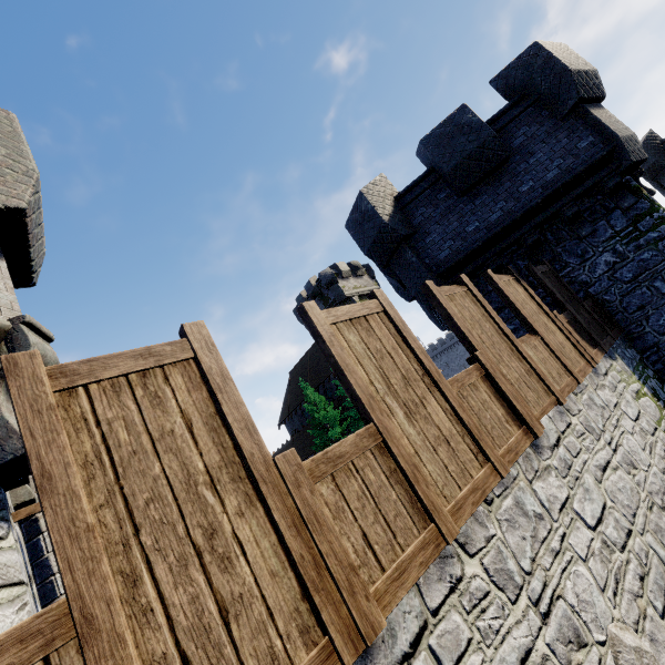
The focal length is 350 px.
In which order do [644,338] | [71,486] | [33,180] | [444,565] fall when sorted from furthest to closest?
[644,338] → [33,180] → [444,565] → [71,486]

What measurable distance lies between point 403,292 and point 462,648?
1338 cm

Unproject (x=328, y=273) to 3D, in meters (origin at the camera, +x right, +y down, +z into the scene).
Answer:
(-0.36, -5.91, 35.77)

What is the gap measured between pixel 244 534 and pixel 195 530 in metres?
0.27

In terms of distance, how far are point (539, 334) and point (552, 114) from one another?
644cm

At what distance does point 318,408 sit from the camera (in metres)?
32.2

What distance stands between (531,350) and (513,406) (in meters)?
1.53

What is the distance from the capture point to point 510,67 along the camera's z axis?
9.00 m

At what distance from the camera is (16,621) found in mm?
2729

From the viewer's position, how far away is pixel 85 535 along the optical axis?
160 cm

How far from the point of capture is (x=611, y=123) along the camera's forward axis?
8155 millimetres

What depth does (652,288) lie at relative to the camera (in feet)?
25.8

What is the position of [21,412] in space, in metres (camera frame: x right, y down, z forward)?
(-1.53, 0.40, 1.74)

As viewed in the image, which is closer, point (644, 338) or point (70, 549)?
point (70, 549)

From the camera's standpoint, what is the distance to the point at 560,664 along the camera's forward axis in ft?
8.14

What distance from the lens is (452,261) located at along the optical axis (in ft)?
29.6

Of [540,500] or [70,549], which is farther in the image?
[540,500]

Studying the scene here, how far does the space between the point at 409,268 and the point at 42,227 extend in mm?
7675

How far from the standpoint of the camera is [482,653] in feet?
7.39

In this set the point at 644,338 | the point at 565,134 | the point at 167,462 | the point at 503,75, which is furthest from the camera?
the point at 503,75

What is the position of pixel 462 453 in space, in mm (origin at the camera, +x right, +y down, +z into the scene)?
(1181, 1103, 3193)

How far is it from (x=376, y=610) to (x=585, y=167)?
32.4 ft

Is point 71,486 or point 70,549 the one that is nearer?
point 70,549
